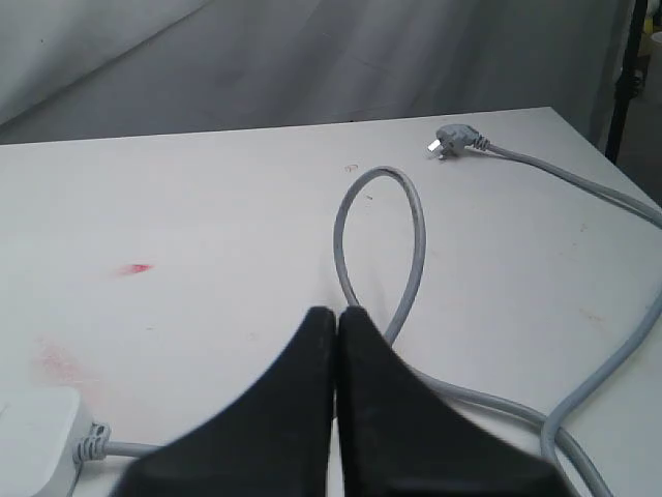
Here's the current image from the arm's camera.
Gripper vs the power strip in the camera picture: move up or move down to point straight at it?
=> Down.
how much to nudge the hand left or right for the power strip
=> Left 15.2 cm.
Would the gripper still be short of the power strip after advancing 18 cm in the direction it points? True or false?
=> False.
